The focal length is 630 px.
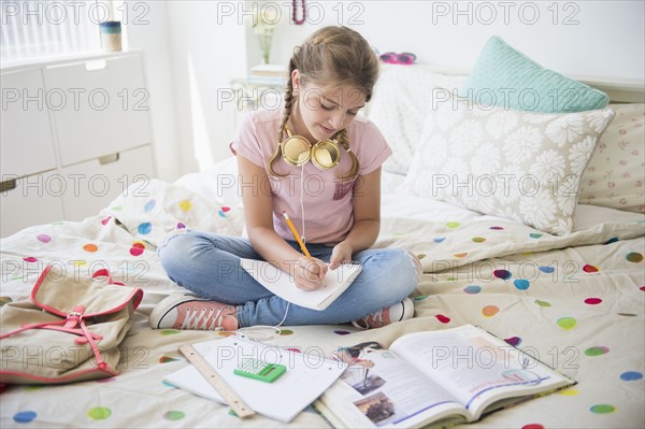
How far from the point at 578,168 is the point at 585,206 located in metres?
0.19

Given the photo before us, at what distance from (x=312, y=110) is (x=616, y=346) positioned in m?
0.77

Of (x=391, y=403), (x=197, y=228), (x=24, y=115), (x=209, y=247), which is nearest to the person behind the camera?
(x=391, y=403)

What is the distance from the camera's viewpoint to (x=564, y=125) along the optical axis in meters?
1.73

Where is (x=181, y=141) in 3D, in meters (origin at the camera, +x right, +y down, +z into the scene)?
(-0.73, -0.38, 3.24)

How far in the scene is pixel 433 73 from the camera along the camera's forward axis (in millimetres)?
2178

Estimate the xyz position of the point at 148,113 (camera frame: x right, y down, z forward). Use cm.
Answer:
(-78, -45, 281)

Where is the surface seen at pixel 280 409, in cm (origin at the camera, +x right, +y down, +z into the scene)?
(-7, 31, 100)

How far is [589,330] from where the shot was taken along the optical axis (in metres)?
1.26

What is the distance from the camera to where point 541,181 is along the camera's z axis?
5.68ft

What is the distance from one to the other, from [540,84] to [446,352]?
3.48ft

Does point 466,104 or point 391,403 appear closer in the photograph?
point 391,403

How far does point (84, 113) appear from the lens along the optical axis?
8.17 feet

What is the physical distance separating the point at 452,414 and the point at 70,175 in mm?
1990

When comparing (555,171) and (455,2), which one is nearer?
(555,171)

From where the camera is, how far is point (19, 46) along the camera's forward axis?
98.4 inches

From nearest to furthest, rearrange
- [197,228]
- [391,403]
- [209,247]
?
[391,403], [209,247], [197,228]

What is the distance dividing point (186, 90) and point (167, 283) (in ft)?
6.09

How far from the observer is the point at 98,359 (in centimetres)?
107

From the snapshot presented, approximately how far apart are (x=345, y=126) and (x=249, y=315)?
456 millimetres

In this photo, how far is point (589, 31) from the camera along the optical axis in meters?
2.10

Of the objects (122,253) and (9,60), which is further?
(9,60)

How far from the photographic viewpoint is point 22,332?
1096 mm
